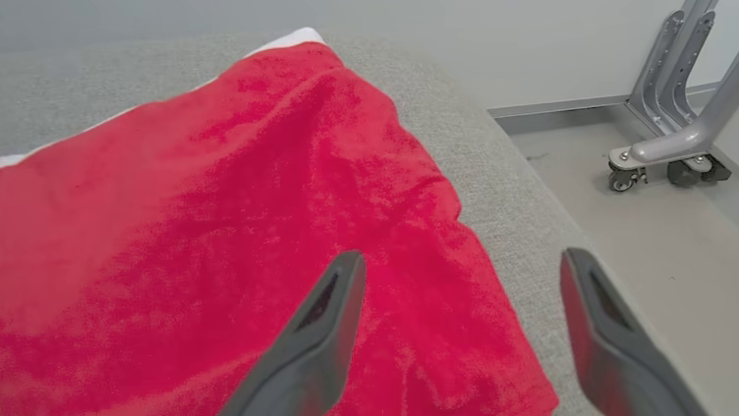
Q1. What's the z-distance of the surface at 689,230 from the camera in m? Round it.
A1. 0.65

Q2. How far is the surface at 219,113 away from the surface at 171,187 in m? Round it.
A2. 0.03

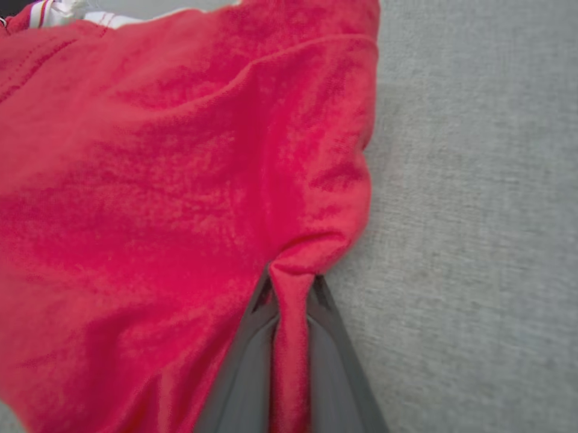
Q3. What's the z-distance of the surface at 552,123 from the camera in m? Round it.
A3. 0.12

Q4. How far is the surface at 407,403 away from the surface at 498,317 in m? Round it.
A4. 0.04

